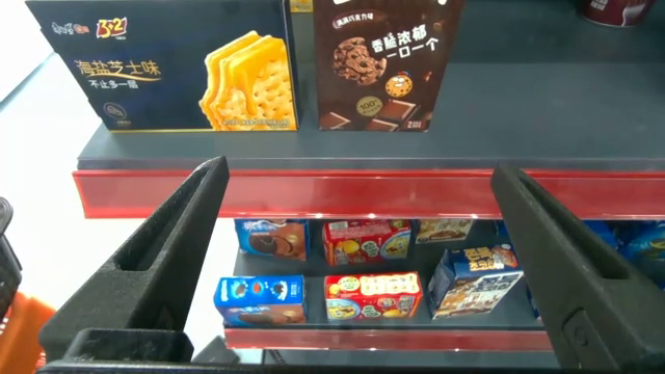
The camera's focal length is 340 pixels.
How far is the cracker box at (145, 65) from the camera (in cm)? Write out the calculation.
Physical size ≈ 16.9 cm
Edge pixels: (67, 65), (291, 65)
Apparent size = 291 − 67 = 224 px
Depth = focal length × physical size ÷ apparent size = 340 × 16.9 ÷ 224 = 25.7 cm
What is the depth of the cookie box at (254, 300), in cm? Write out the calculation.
Physical size ≈ 13.9 cm
Edge pixels: (214, 301), (303, 300)
Apparent size = √((303 − 214)² + (301 − 300)²) = 89 px
Depth = focal length × physical size ÷ apparent size = 340 × 13.9 ÷ 89 = 53.1 cm
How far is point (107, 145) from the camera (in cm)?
28.2
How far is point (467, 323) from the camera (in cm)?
57.1
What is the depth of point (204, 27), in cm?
23.1
